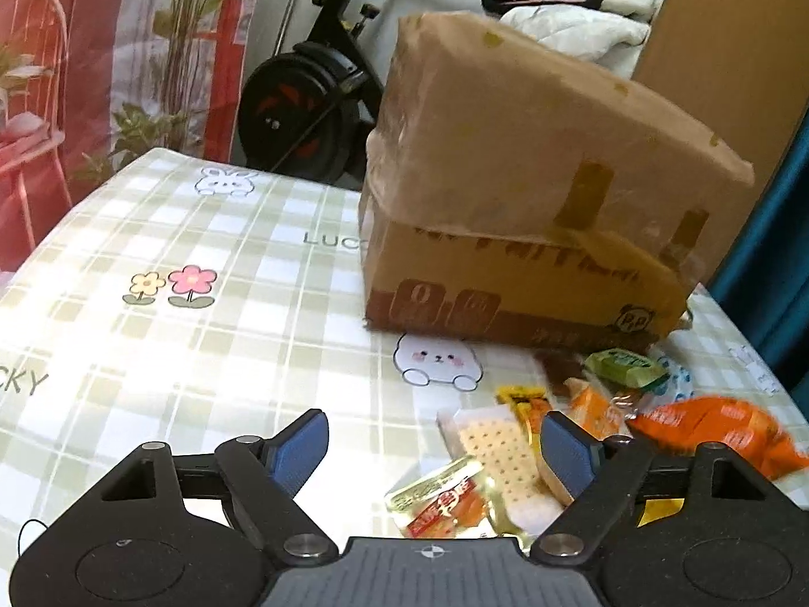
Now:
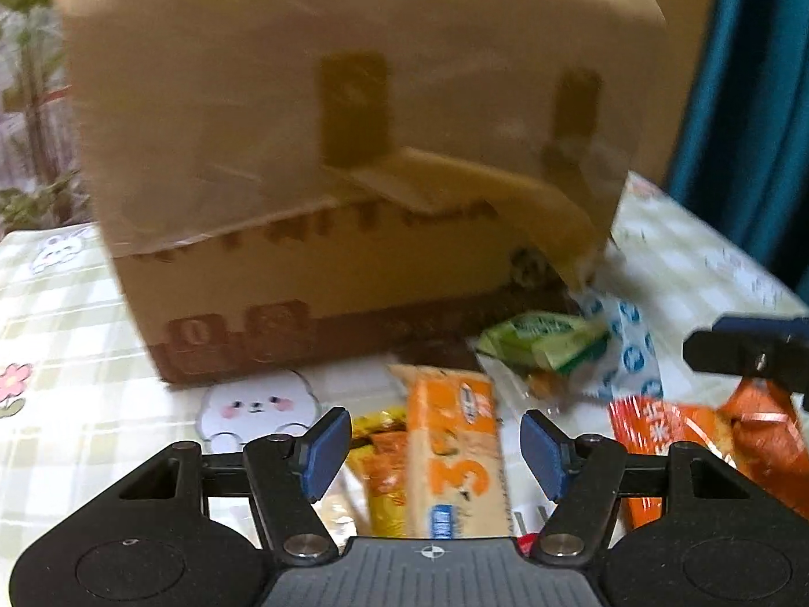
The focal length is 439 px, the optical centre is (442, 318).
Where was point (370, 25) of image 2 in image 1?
[612, 153]
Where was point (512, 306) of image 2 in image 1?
[608, 342]
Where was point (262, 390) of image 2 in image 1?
[441, 348]
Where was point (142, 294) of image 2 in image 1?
[401, 254]
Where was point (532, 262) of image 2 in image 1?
[631, 315]
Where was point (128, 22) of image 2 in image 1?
[493, 87]
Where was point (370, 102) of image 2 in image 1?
[595, 194]
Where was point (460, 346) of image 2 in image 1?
[572, 359]
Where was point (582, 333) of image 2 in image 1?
[655, 369]
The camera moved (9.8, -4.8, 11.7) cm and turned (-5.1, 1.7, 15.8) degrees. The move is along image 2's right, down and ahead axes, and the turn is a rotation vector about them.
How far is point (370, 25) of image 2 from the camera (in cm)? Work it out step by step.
Match in image 1: (612, 153)
Lens distortion: too large to triangulate
Depth by eye ≈ 13.9 cm
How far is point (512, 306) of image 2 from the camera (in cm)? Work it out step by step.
Match in image 1: (608, 342)
Lens distortion: too large to triangulate
Depth by eye ≈ 28.4 cm
